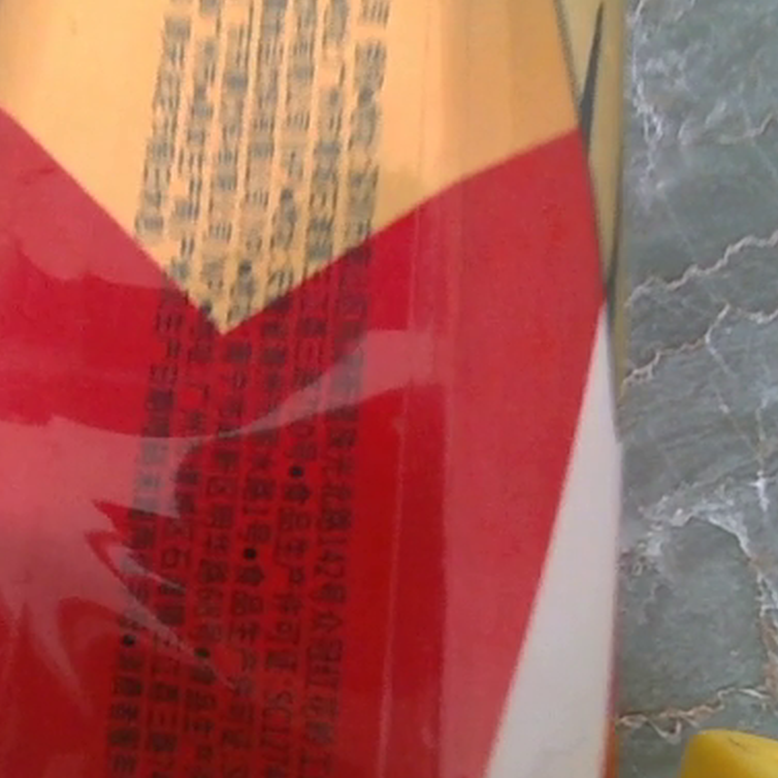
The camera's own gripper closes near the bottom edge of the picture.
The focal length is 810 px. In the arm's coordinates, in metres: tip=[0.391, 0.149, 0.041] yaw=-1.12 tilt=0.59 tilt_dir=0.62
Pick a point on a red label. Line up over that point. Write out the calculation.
Red label: at (199, 554)
Where the gripper would land: (312, 767)
Offset right in the picture ≈ -0.004 m
Offset up in the picture ≈ 0.024 m
Picture right, in the arm's axes = (cos(yaw), sin(yaw)) = (cos(-1.12), sin(-1.12)) = (0.436, -0.900)
Picture up, in the arm's axes = (-sin(yaw), cos(yaw)) = (0.900, 0.436)
Move = offset right · picture right + offset up · picture up = -0.004 · (0.436, -0.900) + 0.024 · (0.900, 0.436) = (0.020, 0.014) m
Target = tip + move = (0.391, 0.149) + (0.020, 0.014) = (0.411, 0.163) m
Distance to move = √(0.020² + 0.014²) = 0.024 m
Lined up before moving (within 0.02 m)? 0.024 ≥ 0.02, so no
